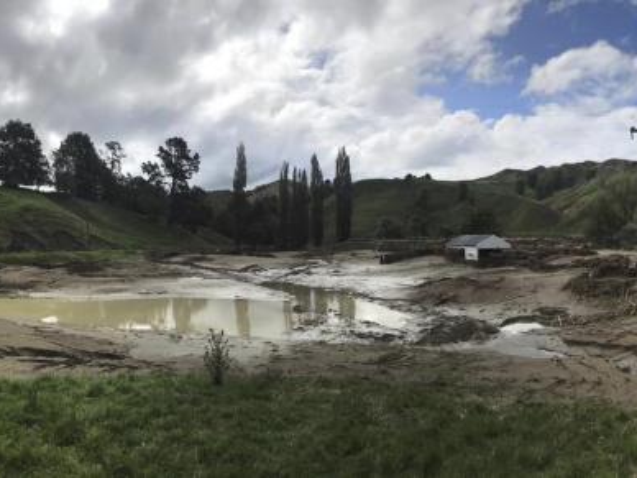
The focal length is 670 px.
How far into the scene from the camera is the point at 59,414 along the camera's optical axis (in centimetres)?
1152

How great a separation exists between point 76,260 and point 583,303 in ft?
171

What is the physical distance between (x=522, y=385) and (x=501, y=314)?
1553cm

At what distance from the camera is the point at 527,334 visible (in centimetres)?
2483

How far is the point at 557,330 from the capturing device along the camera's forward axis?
2516 cm

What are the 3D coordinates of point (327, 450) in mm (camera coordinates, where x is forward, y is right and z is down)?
(10874, 151, 3437)

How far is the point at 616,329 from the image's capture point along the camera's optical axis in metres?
23.3

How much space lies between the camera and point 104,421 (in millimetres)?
11516

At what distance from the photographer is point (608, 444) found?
10.8 meters

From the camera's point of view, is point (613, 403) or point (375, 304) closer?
point (613, 403)

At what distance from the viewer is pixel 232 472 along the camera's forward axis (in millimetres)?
9862

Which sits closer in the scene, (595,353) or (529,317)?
(595,353)

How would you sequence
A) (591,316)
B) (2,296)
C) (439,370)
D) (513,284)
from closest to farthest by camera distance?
1. (439,370)
2. (591,316)
3. (513,284)
4. (2,296)

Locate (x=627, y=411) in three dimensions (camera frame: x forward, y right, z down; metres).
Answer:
(13.07, 6.11, 3.40)

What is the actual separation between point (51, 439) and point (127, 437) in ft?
3.71

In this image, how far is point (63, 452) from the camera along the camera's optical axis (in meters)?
9.90

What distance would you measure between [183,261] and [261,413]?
6743 centimetres

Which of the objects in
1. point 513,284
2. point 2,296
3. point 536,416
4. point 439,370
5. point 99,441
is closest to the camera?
point 99,441

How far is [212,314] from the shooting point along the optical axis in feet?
120

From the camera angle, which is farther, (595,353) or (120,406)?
(595,353)

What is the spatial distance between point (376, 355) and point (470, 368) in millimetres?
3338

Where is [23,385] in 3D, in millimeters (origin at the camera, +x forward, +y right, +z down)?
(13272, -5764, 2862)

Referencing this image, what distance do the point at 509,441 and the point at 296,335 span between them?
54.3 feet
